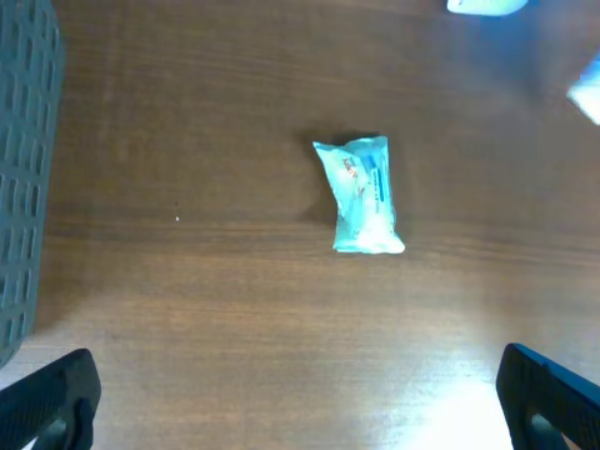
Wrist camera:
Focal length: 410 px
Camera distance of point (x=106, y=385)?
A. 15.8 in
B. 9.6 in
A.

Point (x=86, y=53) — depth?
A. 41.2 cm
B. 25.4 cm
A.

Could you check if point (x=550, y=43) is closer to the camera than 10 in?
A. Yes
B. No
B.

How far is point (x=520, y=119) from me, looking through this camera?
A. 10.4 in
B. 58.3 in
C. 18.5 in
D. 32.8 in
C.

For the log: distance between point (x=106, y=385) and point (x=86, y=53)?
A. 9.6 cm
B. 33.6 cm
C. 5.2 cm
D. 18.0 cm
B.

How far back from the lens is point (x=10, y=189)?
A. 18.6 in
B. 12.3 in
B.

